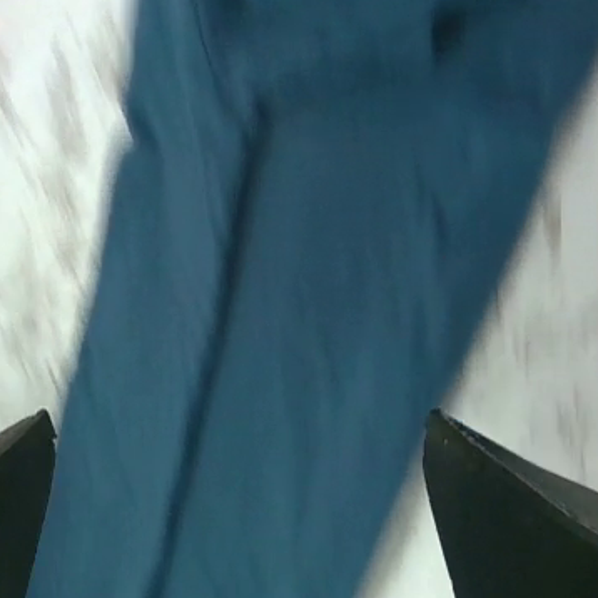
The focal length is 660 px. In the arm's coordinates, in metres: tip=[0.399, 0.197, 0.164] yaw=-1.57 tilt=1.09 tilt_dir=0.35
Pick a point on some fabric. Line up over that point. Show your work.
Fabric: pixel (346, 106)
Spot straight below the gripper: (432, 425)
Gap right in the picture ≈ -0.027 m
Gap up in the picture ≈ 0.140 m
Picture right, in the arm's axes = (cos(yaw), sin(yaw)) = (cos(-1.57), sin(-1.57)) = (0.001, -1.000)
Picture up, in the arm's axes = (-sin(yaw), cos(yaw)) = (1.000, 0.001)
Move = gap right × picture right + gap up × picture up = -0.027 × (0.001, -1.000) + 0.140 × (1.000, 0.001) = (0.140, 0.027) m
Target = tip + move = (0.399, 0.197) + (0.140, 0.027) = (0.539, 0.224) m
Distance to move = √(0.140² + 0.027²) = 0.143 m
Lined up to begin with (within 0.02 m)? 0.143 ≥ 0.02, so no
